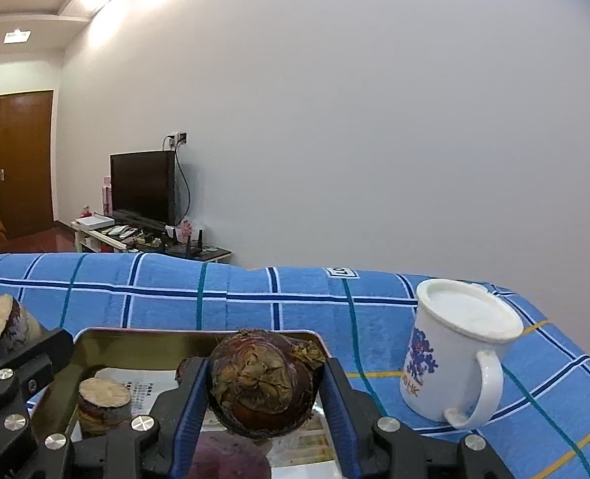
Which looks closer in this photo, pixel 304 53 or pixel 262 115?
pixel 304 53

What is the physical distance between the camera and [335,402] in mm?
86

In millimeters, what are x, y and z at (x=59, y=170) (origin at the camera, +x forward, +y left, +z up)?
(3133, 3120, 1090)

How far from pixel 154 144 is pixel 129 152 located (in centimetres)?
36.3

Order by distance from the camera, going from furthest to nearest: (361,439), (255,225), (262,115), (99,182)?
(99,182) > (255,225) > (262,115) > (361,439)

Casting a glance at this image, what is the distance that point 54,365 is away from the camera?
0.291 feet

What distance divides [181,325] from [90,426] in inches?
5.71

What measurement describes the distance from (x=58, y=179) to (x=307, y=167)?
3.755 metres

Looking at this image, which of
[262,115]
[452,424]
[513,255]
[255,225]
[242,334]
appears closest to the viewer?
[242,334]

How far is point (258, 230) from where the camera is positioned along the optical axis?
1.498 m

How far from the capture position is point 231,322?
275 mm

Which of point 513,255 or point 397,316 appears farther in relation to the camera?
point 513,255

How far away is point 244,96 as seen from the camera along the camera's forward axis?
1.417m

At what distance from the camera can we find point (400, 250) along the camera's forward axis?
3.750ft

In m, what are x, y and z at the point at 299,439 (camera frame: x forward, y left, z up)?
(0.177, -0.006, -0.138)

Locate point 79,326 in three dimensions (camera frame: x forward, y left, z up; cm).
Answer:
(24.5, 22.0, -8.2)

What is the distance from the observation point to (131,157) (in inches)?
69.72

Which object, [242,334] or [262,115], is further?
[262,115]

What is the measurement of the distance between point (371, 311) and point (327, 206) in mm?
1011

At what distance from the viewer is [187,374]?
9.4cm

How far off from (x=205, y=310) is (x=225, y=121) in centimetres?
143.9

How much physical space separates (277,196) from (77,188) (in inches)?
107.54

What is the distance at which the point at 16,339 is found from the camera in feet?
0.245
